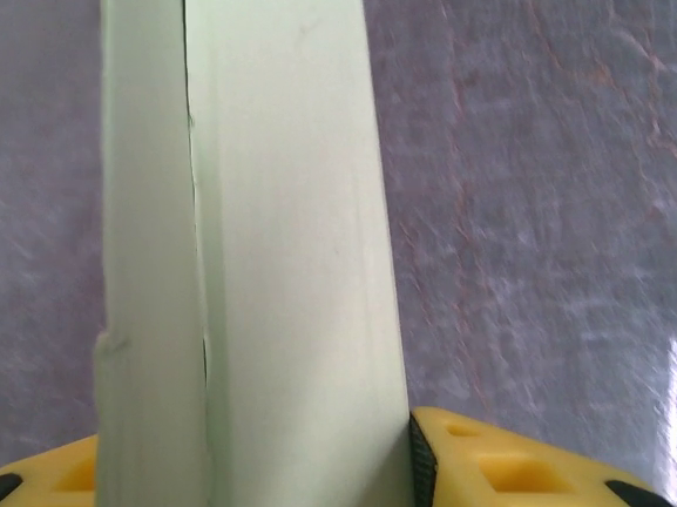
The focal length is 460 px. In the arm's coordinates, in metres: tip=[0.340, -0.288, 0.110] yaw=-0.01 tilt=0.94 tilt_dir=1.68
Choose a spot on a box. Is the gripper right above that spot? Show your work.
Box: pixel (251, 245)
Going straight down, the gripper lands at: (309, 427)
Offset right in the image ≈ -0.005 m
Offset up in the image ≈ 0.027 m
Image right, in the arm's axes = (cos(yaw), sin(yaw)) = (cos(-0.01), sin(-0.01)) = (1.000, -0.010)
Image up, in the arm's axes = (-sin(yaw), cos(yaw)) = (0.010, 1.000)
Move = offset right * image right + offset up * image up = -0.005 * (1.000, -0.010) + 0.027 * (0.010, 1.000) = (-0.005, 0.027) m
Goal = tip + move = (0.340, -0.288) + (-0.005, 0.027) = (0.335, -0.261) m
Length of the move = sqrt((-0.005)^2 + 0.027^2) = 0.027 m
Lined up (within 0.02 m)? 0.027 >= 0.02, so no
